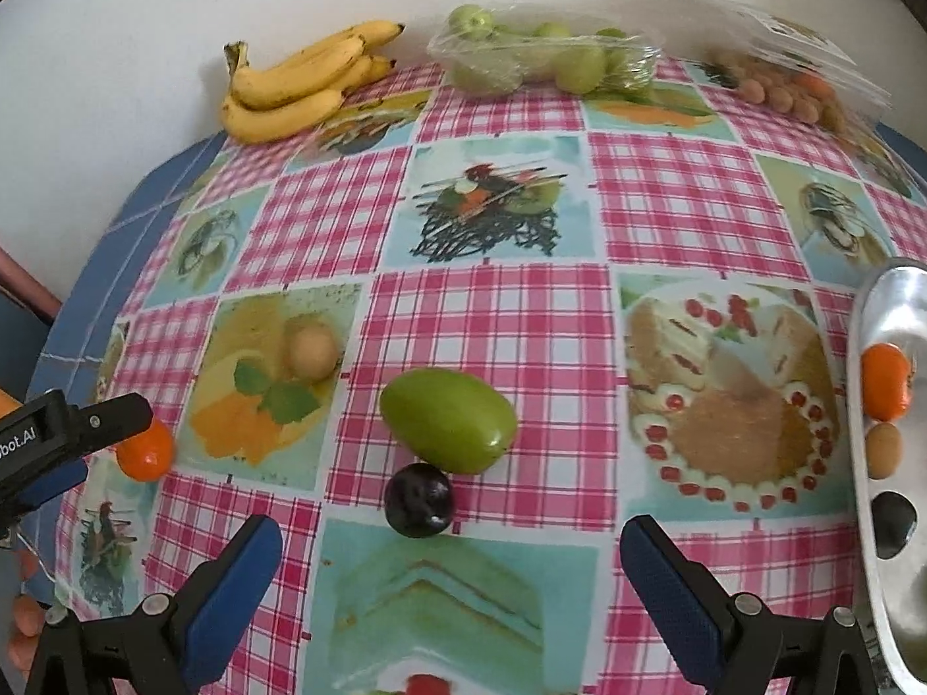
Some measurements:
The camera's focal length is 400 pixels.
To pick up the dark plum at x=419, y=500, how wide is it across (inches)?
1.0in
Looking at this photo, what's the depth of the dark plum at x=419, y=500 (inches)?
5.5in
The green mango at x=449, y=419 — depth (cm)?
13.7cm
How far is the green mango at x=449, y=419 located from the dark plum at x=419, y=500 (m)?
0.031m
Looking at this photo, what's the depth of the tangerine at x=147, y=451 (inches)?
7.2in
